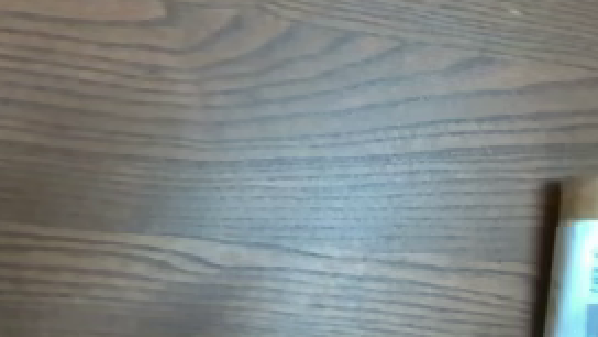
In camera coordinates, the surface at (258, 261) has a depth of 15 inches.
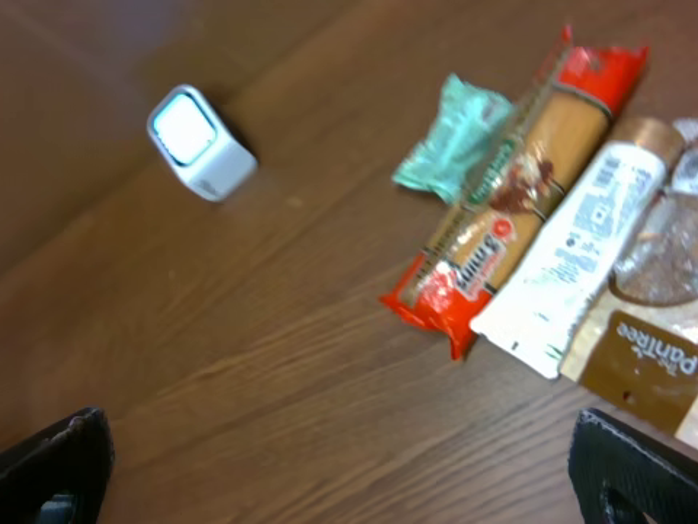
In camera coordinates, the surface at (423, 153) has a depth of 19 inches.
